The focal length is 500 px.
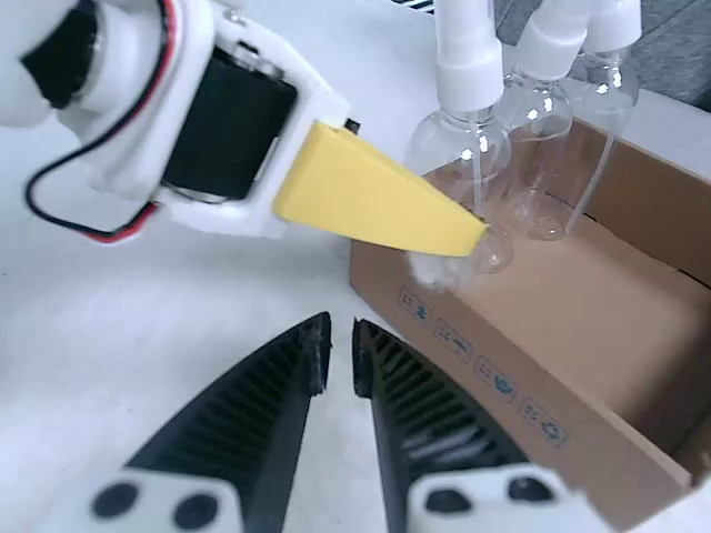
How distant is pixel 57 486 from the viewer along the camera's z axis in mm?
178

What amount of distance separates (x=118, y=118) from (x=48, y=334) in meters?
0.157

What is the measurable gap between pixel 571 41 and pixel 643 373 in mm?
150

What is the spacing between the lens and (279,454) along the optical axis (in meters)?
0.096

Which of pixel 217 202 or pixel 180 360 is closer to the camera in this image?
pixel 217 202

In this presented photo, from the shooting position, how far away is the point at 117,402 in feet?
0.658

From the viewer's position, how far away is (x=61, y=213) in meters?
0.269

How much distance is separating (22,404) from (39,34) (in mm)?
166

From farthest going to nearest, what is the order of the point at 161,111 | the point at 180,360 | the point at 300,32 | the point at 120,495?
1. the point at 300,32
2. the point at 180,360
3. the point at 161,111
4. the point at 120,495

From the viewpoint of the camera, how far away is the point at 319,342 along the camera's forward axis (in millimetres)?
128

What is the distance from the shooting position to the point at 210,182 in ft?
0.387

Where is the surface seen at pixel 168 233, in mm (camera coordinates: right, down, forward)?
(-104, -17, 265)

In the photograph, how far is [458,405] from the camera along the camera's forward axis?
0.327 feet

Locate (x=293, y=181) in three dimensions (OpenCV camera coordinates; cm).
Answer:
(-1.7, -2.1, 12.1)

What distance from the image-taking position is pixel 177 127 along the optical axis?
0.103 meters

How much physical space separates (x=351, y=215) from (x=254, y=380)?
4.7 cm

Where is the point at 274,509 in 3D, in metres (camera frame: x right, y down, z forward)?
(-0.017, 0.045, 0.093)

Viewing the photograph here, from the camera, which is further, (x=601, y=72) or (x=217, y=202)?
(x=601, y=72)

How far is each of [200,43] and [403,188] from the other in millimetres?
59

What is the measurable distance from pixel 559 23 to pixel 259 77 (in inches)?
4.27

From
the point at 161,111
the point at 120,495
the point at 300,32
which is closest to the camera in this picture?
the point at 120,495

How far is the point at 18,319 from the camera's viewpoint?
22.3cm

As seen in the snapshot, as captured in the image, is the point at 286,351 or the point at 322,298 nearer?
the point at 286,351
